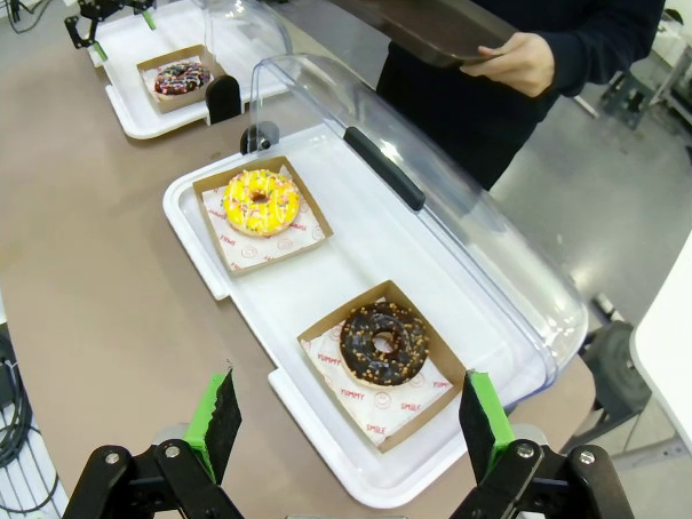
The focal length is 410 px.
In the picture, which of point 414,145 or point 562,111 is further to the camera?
point 562,111

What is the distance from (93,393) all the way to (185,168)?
0.33 metres

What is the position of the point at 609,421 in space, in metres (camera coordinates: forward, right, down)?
(1.077, 0.851, 0.517)

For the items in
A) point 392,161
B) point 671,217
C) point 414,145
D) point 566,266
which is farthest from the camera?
point 671,217

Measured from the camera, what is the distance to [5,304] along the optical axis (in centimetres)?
39.4

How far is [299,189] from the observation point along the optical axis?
1.727ft

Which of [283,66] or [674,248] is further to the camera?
[674,248]

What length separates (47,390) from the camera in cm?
35.7

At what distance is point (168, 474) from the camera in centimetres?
8.1

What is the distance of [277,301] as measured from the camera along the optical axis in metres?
0.46

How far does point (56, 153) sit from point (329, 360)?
0.53 meters

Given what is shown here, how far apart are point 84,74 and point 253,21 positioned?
15.33 inches

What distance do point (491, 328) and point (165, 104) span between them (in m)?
0.57

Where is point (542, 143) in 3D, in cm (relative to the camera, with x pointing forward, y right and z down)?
(229.9, 121.4, -71.9)

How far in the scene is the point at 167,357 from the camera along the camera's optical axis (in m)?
0.41

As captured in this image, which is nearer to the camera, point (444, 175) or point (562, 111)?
point (444, 175)

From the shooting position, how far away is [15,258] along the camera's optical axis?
427 millimetres

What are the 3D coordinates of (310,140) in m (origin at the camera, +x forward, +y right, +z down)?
(0.585, -0.051, -0.174)

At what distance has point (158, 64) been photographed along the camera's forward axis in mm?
641

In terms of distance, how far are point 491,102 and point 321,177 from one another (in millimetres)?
309

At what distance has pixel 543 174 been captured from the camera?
2.14m

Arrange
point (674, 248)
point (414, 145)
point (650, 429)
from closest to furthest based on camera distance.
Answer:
point (414, 145) < point (650, 429) < point (674, 248)

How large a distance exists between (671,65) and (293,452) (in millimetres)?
5452
